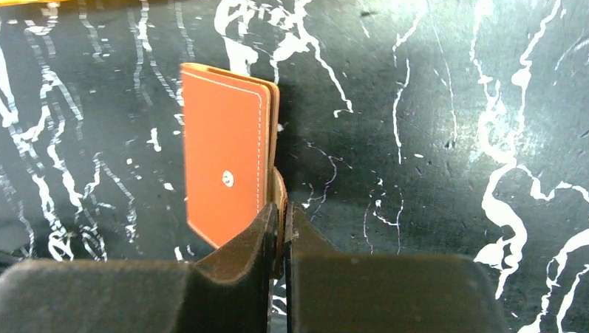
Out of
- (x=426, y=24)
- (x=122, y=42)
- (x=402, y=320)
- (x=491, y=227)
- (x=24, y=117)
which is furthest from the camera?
(x=24, y=117)

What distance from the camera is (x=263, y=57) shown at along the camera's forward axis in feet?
0.58

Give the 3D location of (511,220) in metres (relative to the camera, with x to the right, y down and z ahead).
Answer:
(0.116, 0.029, 0.169)

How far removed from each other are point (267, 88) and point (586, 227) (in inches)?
6.86

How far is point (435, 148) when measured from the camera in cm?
16.8

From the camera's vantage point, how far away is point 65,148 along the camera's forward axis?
24.8 centimetres

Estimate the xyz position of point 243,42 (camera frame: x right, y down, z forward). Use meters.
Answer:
(-0.028, -0.069, 0.179)

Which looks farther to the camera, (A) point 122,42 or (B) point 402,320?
(A) point 122,42

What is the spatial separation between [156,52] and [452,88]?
17.0 cm

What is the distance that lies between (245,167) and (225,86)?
0.04 metres

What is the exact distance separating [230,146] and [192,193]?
58 mm

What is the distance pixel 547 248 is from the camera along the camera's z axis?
168 millimetres

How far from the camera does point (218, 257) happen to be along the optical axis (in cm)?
8.3

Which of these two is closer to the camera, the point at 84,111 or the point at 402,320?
the point at 402,320

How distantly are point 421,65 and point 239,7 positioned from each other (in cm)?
10.0

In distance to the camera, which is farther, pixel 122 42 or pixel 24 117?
pixel 24 117

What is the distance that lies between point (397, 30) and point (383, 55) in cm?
1.3

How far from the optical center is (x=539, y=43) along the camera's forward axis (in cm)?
14.0

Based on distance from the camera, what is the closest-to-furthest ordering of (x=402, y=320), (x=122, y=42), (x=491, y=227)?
(x=402, y=320) < (x=491, y=227) < (x=122, y=42)

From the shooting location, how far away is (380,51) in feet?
0.52

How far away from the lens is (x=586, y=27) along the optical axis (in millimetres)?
133

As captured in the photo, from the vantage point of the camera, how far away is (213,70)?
167 millimetres

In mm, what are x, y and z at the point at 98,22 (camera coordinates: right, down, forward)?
(-122, -90, 201)
